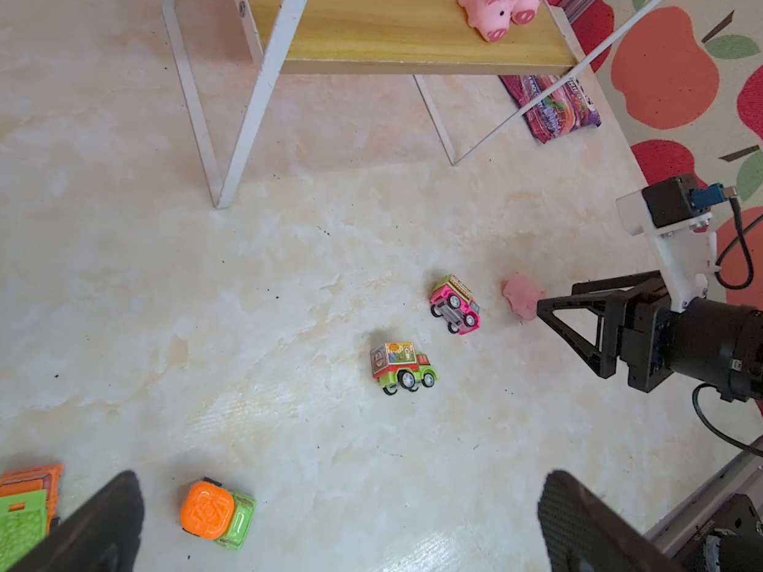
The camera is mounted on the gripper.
For the slowest grab of the orange car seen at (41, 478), should the gripper parked at the right or left edge of the picture be used?
right
If the gripper shifted slightly right, as seen from its camera, would its distance to the orange car become smaller or larger?
larger
